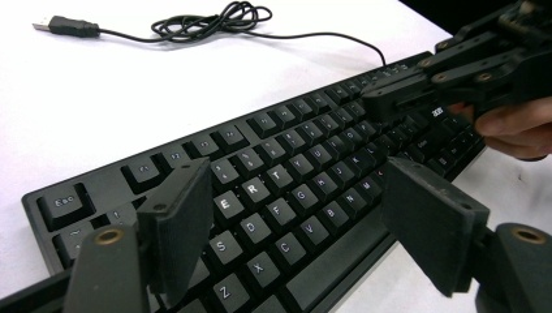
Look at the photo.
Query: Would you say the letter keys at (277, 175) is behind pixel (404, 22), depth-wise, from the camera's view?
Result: no
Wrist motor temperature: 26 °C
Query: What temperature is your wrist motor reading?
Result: My wrist motor is reading 26 °C.
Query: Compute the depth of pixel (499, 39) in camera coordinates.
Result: 18.5 cm
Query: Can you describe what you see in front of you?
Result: A black keyboard lies at an angle on a white surface, with its cable bundled behind it and ending in a USB plug. My gripper's dark jaws are in the foreground, and another dark gripper-like device reaches in from the right. Part of a person's hand is visible near it.
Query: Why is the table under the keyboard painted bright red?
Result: It isn't red; the table surface is white.
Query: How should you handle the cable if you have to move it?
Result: I should lift the coiled part gently and avoid tugging on it, since pulling could strain the cord or drag what it's attached to.
